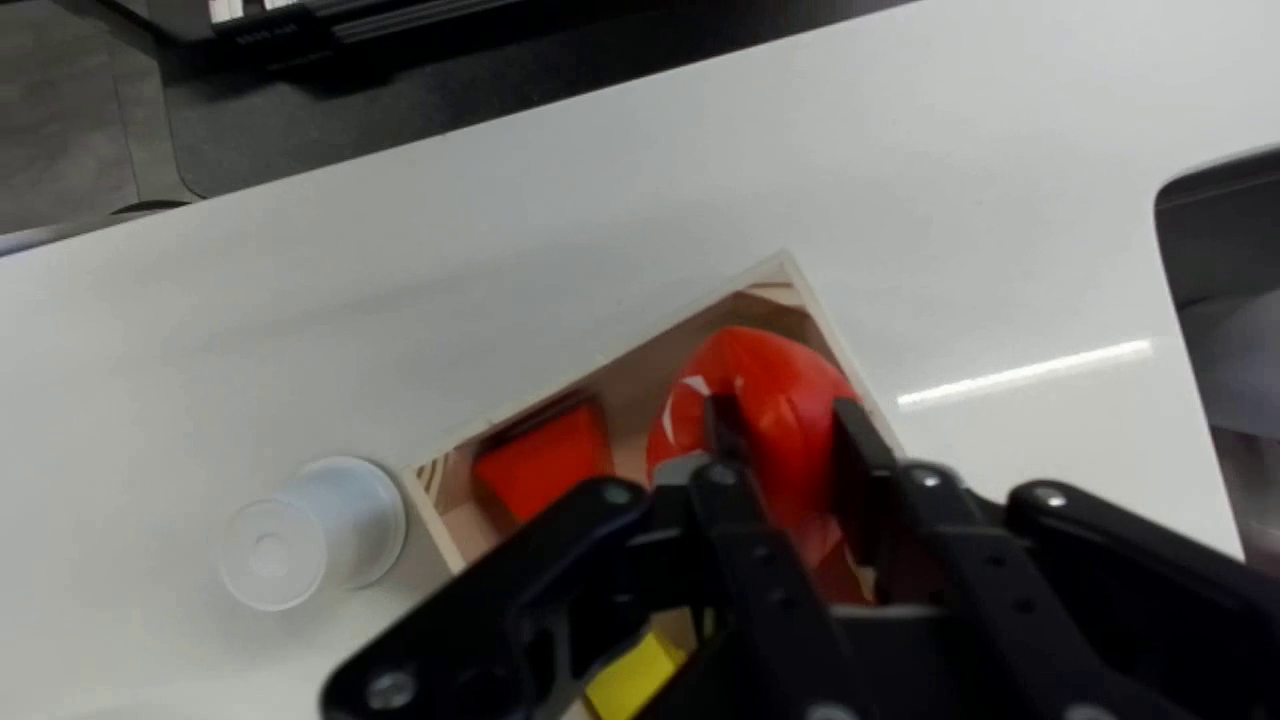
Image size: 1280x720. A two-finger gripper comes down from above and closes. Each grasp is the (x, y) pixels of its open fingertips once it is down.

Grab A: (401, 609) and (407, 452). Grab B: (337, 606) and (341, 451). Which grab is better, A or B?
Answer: B

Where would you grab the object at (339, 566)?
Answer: [[301, 446], [361, 613]]

